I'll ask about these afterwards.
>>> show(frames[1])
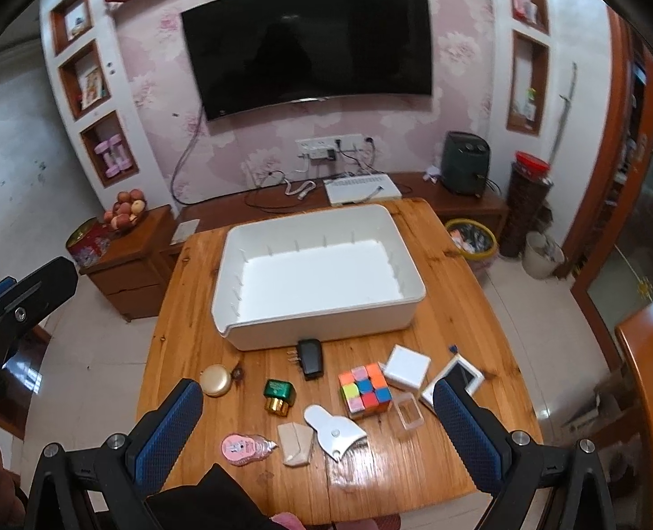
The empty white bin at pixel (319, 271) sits 52.3 cm from the camera.
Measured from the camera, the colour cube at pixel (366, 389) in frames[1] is 30.0 cm away.
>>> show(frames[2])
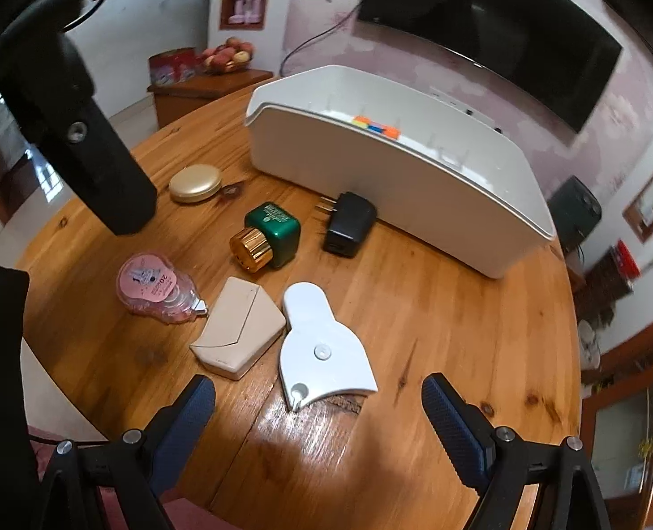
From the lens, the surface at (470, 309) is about 22.0 cm away.
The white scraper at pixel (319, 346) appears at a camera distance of 15.5 cm.
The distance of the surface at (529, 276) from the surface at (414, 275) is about 17.5 cm.
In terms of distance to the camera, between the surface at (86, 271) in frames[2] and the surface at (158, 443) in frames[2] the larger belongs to the surface at (86, 271) in frames[2].
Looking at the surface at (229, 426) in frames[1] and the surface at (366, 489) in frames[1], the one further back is the surface at (229, 426) in frames[1].
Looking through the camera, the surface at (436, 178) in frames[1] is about 134.9 cm away.
